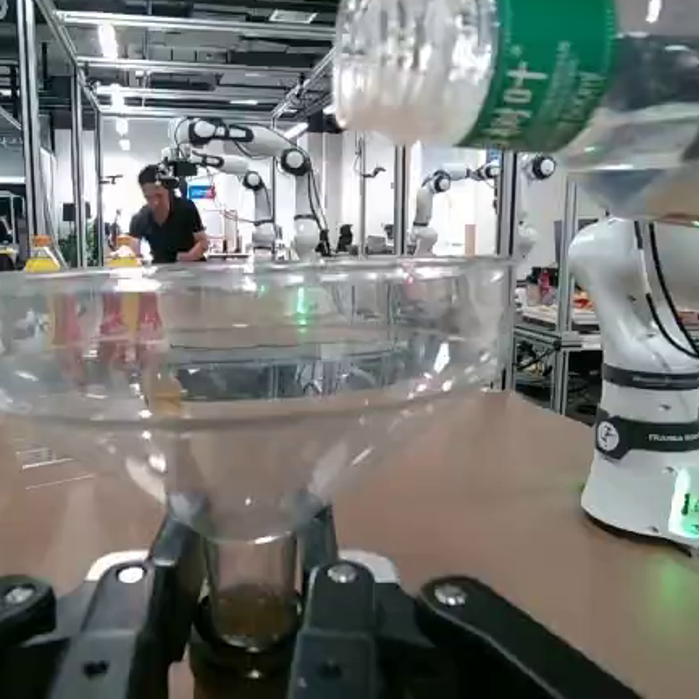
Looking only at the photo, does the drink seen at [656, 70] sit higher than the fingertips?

Yes.

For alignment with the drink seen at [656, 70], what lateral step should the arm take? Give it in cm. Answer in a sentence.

The lateral move that lines the hand up with the drink seen at [656, 70] is 11.6 centimeters to the right.

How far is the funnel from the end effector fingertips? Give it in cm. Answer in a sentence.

The gap between the jaw tips and the funnel is about 6.8 centimeters.

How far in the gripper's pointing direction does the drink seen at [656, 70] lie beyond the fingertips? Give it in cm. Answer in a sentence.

To be level with the drink seen at [656, 70], the gripper must still advance 4.4 centimeters.

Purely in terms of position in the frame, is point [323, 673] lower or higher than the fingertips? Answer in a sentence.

Point [323, 673] is lower in the frame.

